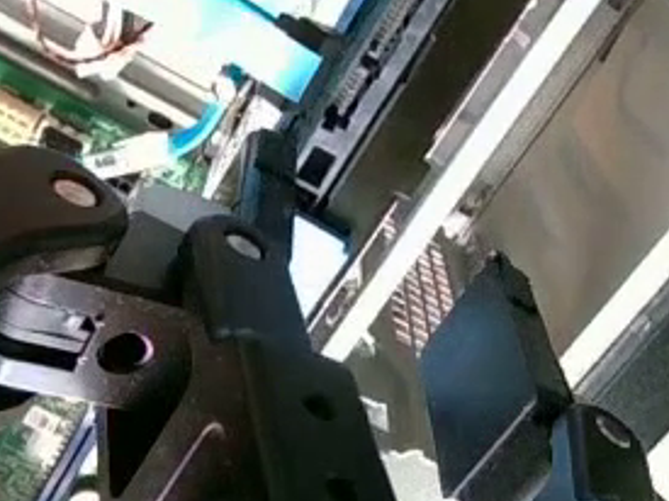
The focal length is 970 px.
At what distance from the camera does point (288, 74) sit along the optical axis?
0.571 ft

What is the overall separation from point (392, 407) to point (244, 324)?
0.14m

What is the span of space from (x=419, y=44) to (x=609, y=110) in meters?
0.13

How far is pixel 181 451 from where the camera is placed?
0.322 ft

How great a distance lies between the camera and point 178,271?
113 mm

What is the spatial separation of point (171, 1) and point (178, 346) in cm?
8.0

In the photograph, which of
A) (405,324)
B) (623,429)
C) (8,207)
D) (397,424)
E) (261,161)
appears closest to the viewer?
(8,207)

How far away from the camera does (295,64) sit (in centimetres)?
17.3

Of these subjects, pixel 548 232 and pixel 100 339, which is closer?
pixel 100 339

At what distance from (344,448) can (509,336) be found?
0.06 meters

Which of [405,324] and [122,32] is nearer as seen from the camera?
[405,324]

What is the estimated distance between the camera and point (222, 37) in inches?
6.70

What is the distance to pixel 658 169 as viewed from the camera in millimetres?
230

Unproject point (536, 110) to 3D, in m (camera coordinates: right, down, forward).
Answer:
(0.071, -0.049, 0.346)

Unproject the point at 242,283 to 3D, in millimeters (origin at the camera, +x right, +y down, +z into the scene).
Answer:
(-10, 4, 107)

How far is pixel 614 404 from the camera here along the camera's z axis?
19.6 centimetres

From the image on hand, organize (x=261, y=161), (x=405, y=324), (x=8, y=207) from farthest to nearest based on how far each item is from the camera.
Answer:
(x=405, y=324) → (x=261, y=161) → (x=8, y=207)

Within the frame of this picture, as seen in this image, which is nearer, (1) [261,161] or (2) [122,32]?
(1) [261,161]

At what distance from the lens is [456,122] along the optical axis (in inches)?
7.55

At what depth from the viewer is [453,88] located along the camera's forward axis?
189 mm

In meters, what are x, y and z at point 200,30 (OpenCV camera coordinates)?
(-0.023, -0.038, 0.169)

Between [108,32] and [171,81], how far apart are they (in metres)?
0.03
